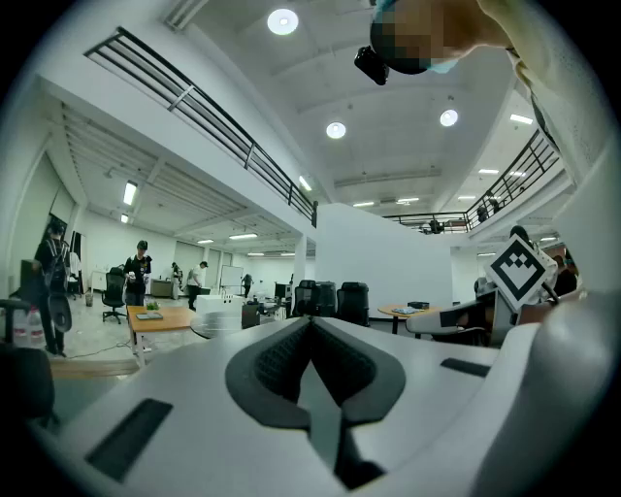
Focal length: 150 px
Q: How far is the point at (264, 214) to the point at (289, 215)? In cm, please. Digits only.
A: 79.1
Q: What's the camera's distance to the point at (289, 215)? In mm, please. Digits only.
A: 3621
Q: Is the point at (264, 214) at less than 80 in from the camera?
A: no
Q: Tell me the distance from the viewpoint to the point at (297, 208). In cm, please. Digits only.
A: 431.7
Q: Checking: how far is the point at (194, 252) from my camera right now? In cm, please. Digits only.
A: 571.0
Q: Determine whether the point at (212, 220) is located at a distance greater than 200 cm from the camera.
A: yes
